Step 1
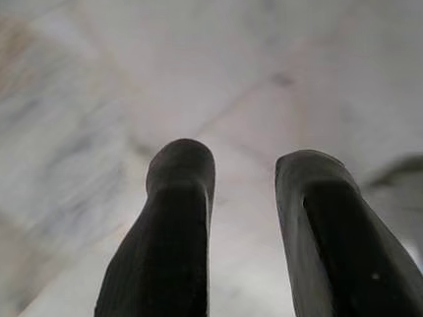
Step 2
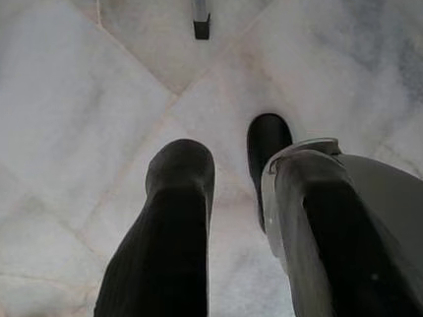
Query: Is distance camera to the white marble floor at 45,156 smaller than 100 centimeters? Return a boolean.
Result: True
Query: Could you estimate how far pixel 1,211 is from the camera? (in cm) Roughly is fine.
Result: Pixel 1,211 sits about 68 centimeters away.
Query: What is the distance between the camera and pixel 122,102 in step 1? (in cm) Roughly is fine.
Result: 66 centimeters.
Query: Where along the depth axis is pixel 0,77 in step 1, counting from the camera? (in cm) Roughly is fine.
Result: Around 74 centimeters.
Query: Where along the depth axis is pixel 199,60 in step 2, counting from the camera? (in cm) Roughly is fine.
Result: Roughly 61 centimeters.
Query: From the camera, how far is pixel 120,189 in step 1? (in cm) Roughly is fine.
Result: The depth is 68 centimeters.
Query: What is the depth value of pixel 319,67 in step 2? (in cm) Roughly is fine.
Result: 60 centimeters or so.
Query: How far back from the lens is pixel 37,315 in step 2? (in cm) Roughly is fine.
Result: About 70 centimeters from the camera.
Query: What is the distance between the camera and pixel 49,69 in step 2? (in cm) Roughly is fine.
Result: Approximately 64 centimeters.
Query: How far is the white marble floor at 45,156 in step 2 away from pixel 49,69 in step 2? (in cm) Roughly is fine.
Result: 14 centimeters
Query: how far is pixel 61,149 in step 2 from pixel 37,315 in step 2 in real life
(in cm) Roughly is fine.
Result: roughly 30 centimeters
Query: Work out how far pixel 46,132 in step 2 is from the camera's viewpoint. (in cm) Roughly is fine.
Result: Looks like 65 centimeters.
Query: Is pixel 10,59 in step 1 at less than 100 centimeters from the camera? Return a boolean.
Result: True
